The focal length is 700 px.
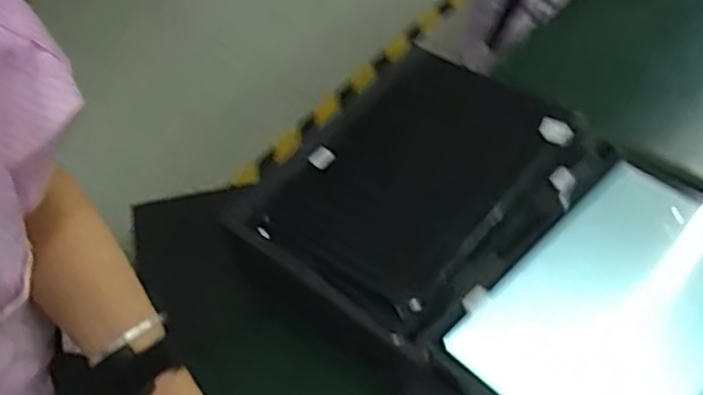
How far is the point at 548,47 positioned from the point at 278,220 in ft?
2.675

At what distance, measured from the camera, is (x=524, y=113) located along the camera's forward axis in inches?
26.02

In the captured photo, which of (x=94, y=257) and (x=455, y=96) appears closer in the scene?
(x=94, y=257)

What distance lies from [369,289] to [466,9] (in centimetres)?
183.8

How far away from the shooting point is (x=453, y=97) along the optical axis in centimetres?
70.2

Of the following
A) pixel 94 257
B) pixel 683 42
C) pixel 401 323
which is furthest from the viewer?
pixel 683 42

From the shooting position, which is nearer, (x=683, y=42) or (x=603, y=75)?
(x=683, y=42)

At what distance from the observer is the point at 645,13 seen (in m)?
1.162

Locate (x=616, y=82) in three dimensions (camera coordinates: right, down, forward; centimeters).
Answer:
(44.6, -19.4, 118.2)

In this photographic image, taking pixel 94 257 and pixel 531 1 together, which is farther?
pixel 531 1

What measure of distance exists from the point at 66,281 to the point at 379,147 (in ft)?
1.132

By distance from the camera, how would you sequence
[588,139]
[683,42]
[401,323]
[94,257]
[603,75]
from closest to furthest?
[94,257] < [401,323] < [588,139] < [683,42] < [603,75]

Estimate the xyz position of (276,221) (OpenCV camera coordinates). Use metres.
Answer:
(-0.066, 0.021, 0.617)

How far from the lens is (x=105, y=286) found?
1.478 feet

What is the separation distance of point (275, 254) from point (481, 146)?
223 mm

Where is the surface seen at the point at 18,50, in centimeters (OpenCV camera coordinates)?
(-15.7, -6.9, 33.0)

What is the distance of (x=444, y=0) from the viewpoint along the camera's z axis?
90.03 inches

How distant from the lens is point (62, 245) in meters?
0.446

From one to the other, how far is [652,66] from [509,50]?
0.931 feet

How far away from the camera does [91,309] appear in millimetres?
447

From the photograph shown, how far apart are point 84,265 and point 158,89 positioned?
235.1 centimetres

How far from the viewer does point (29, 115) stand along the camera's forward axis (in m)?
0.346

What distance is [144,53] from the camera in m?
2.671
